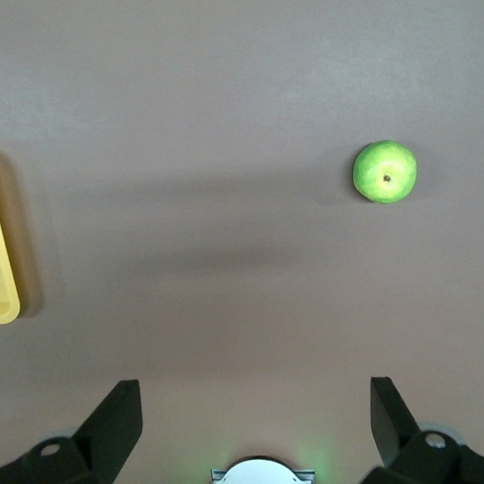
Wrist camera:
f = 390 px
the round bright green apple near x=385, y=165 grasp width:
7.6 centimeters
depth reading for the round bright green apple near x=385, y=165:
47.2 centimeters
